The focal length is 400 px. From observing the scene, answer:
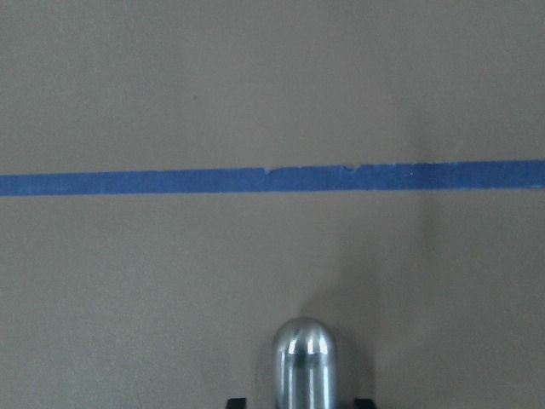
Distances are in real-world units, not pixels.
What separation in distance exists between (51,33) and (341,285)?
0.167 m

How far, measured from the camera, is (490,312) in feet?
0.473

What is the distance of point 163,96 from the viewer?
0.167m

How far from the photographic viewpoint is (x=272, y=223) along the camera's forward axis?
6.31 inches

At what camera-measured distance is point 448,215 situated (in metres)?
0.145

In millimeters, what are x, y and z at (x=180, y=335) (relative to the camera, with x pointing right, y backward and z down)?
(-41, -174, 56)

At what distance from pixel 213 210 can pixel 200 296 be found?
38mm

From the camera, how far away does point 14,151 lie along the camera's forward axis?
0.610 ft

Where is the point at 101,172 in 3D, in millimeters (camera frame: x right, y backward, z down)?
(-76, -176, -15)

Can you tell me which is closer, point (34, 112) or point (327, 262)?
point (327, 262)

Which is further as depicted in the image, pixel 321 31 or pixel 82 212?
pixel 82 212

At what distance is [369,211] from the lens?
151mm

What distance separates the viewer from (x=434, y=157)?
144mm

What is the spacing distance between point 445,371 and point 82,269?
0.161 meters

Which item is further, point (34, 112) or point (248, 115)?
point (34, 112)

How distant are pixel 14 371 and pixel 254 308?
0.132m

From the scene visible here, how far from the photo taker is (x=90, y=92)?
17.4cm

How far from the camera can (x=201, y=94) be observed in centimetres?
16.3

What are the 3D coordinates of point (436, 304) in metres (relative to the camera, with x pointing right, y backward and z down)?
(0.061, -0.148, 0.037)

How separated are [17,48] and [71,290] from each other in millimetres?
114

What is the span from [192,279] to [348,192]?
76mm
